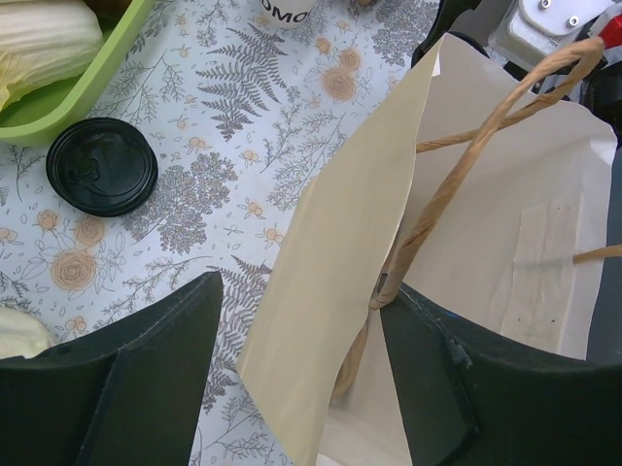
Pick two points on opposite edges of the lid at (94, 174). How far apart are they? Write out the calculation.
True span ~ 9.1 cm
Endpoints: (68, 201), (138, 131)
Span in pixels = sqrt((138 - 68)**2 + (201 - 131)**2) = 99 px
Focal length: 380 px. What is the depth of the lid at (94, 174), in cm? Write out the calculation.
Depth = focal length * true span / span in pixels = 380 * 9.1 / 99 = 34.9 cm
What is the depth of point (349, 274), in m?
0.18
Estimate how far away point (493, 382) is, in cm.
6.1
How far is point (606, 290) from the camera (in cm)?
53.4
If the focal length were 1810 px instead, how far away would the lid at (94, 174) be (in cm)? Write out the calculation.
Depth = focal length * true span / span in pixels = 1810 * 9.1 / 99 = 166.4 cm
